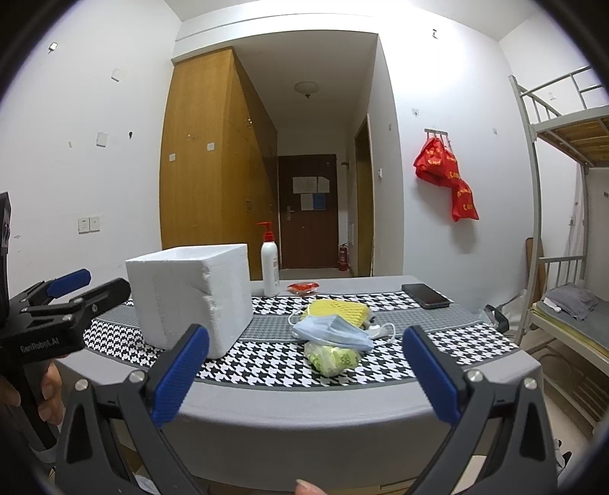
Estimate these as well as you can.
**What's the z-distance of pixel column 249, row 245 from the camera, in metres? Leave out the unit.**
2.307

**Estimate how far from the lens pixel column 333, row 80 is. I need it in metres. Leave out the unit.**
2.114

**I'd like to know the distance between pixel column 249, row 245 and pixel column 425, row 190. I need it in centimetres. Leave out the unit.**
168.9

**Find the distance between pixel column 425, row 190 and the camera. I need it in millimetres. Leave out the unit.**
1404

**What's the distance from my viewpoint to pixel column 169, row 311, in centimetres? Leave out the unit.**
31.8

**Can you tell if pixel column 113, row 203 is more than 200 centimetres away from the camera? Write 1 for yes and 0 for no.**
0

